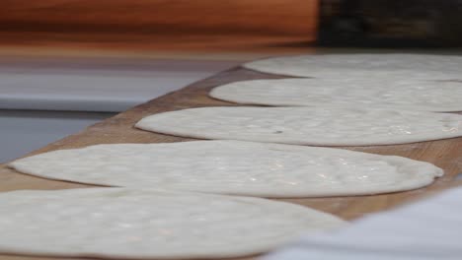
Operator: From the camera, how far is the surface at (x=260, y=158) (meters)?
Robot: 1.436
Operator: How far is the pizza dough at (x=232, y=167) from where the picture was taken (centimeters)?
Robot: 139.0
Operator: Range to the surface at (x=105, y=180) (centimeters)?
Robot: 133.3
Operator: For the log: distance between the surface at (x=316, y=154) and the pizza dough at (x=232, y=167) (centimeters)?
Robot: 10.1
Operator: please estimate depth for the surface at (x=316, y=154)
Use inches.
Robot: 57.3
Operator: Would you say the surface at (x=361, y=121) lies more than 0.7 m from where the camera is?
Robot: yes
